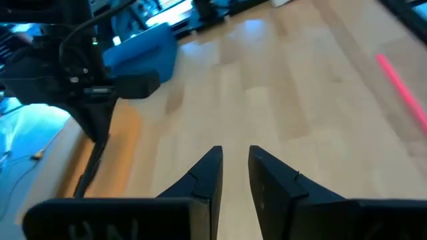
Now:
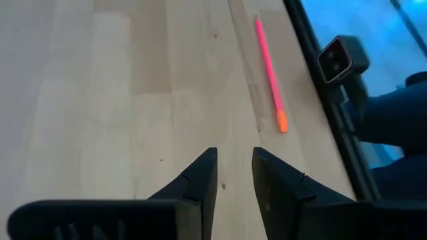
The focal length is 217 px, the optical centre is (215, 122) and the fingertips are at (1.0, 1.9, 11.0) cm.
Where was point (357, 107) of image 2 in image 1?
out of view
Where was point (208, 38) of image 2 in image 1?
[332, 84]
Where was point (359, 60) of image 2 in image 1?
out of view
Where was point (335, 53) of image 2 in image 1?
out of view
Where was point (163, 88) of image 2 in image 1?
[302, 132]
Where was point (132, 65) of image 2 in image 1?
[274, 120]
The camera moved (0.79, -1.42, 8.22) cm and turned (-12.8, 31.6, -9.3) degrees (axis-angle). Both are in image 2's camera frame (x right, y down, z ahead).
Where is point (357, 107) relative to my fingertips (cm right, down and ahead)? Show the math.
Match in image 1: out of view, so can't triangulate
Estimated depth: about 25.2 cm
Right of the camera: about 16.7 cm
Down from the camera: about -1.8 cm
From the fingertips = (right, down, depth) - fingertips = (16.7, -1.8, 25.2) - (1.0, 1.9, 11.0) = (15.7, -3.7, 14.2) cm
Between the fingers? no
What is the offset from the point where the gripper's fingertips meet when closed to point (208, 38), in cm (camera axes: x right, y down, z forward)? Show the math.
Match in image 1: (332, 84)
Lens distortion: small
Without the rotation = (332, 84) rotated by (12.8, -31.6, 9.3) degrees = (213, 48)
Disparity in y = 48 - 38 = 10 px
Pixels from centre = 48 - 122 = -74 px
Depth = (focal length * move down - pixels from centre * move ahead) / disparity = (217 * (-1.42) - (-74) * 8.22) / 10 = (-308.14 - (-608.28)) / 10 = 300.14 / 10 = 30.0 cm
Right of the camera = (x - centre x) * depth / focal length = (208 - 215) * 30.0 / 217 = -1.0 cm
Down from the camera = (y - centre y) * depth / focal length = (38 - 122) * 30.0 / 217 = -11.6 cm
From the fingertips = (right, down, depth) - fingertips = (-1.0, -11.6, 30.0) - (1.0, 1.9, 11.0) = (-2.0, -13.5, 19.0) cm
Between the fingers? no
